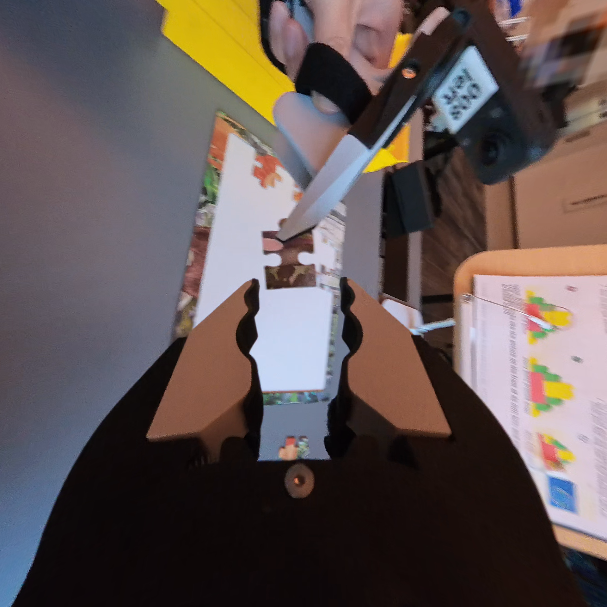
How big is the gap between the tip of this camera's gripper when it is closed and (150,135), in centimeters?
19.9

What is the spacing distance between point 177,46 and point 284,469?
1.169 feet

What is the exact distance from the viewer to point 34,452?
6.45 inches

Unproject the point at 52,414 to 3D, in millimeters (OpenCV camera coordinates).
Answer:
(-168, 74, 170)

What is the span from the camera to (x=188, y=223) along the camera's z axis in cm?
24.0

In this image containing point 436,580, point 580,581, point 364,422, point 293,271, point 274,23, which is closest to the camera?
point 436,580

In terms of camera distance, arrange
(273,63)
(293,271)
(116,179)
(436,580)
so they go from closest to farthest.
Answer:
(436,580) → (273,63) → (116,179) → (293,271)

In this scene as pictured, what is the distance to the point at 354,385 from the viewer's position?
7.4cm

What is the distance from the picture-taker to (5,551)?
0.153 metres

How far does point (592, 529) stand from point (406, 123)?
1.436 feet

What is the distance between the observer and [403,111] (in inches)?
5.18

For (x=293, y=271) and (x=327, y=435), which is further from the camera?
(x=327, y=435)

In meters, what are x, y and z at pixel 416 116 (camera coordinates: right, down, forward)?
(0.280, -0.465, 0.633)

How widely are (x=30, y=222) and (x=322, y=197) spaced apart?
0.637 feet

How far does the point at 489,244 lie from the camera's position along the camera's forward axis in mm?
4218

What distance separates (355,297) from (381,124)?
0.088 meters

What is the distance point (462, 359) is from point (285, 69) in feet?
1.189

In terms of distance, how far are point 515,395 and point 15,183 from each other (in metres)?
0.513

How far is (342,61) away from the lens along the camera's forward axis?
0.420 ft

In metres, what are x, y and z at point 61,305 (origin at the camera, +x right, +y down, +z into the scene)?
(-0.168, 0.001, 0.177)

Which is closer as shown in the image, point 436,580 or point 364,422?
point 436,580

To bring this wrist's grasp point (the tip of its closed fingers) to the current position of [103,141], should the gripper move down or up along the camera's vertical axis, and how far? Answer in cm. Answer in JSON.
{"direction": "up", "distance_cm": 11.3}

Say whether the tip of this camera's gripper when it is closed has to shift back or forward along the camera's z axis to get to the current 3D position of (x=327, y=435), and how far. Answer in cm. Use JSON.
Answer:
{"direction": "forward", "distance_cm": 19.4}

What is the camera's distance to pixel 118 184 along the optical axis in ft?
0.668

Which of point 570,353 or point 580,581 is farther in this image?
point 580,581

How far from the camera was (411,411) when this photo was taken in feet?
0.220

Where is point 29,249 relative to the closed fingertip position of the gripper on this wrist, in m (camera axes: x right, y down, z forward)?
(-0.179, -0.022, 0.015)
